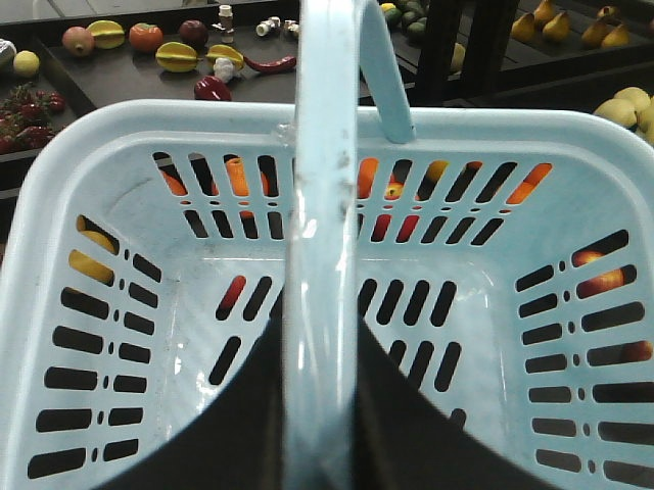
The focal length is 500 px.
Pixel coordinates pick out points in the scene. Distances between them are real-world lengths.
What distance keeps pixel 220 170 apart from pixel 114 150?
0.05 m

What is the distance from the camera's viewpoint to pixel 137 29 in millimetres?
1376

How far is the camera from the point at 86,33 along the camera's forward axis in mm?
1337

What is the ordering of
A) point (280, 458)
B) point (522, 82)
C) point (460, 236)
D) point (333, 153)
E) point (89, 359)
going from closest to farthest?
point (280, 458) → point (333, 153) → point (89, 359) → point (460, 236) → point (522, 82)

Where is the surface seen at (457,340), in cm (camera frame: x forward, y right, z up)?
(32.8, 9.3, -7.3)

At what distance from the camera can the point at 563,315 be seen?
27.3 cm

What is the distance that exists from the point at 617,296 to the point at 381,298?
0.14 meters

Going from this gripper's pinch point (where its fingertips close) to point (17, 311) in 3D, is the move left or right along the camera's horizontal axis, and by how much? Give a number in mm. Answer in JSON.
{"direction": "left", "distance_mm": 114}

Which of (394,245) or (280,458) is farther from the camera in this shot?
(394,245)

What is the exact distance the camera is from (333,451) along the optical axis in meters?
0.08

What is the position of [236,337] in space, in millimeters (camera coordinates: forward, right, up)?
(328, -50, -71)

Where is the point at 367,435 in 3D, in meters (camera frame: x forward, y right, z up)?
(0.070, 0.007, -0.029)

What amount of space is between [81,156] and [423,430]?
202 millimetres

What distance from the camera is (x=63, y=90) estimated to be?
3.897ft

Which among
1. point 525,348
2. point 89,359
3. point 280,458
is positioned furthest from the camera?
point 525,348

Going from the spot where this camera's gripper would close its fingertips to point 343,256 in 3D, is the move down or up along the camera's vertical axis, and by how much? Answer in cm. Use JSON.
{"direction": "up", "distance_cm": 2.5}

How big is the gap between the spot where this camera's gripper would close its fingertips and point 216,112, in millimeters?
139

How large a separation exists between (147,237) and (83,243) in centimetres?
6.7

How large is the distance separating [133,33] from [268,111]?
133.9cm

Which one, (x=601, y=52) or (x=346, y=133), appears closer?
(x=346, y=133)

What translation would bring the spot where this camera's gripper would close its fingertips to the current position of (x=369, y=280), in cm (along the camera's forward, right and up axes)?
(22.3, 3.8, -0.5)

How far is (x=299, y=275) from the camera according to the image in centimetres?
8.9

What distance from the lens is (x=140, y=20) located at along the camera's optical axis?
1459mm

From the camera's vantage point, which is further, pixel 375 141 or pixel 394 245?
pixel 394 245

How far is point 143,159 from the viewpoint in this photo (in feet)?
0.80

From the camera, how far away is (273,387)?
0.08 metres

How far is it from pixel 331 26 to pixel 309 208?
0.04 meters
